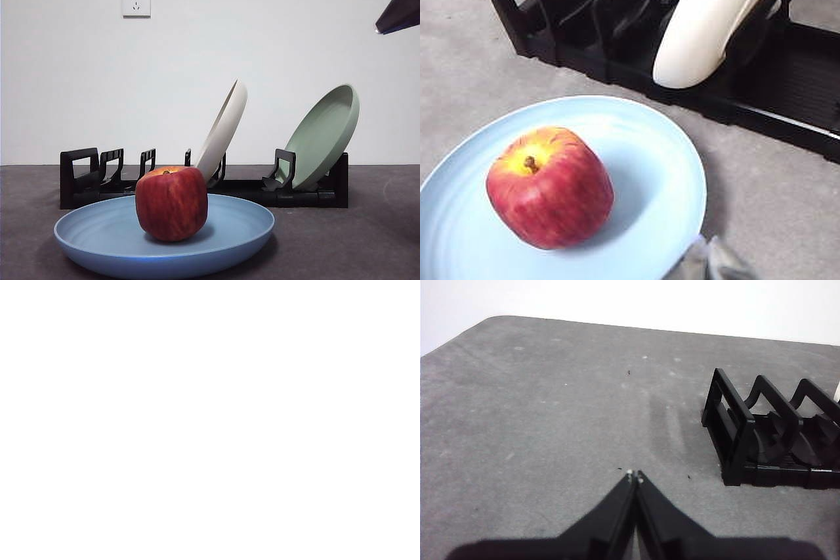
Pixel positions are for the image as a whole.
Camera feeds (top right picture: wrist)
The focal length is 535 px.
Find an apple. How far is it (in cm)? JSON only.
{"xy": [550, 188], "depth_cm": 30.6}
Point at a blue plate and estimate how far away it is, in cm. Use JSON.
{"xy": [473, 267], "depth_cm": 35.1}
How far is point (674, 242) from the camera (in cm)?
34.0
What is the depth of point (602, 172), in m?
0.34
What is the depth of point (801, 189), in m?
0.37
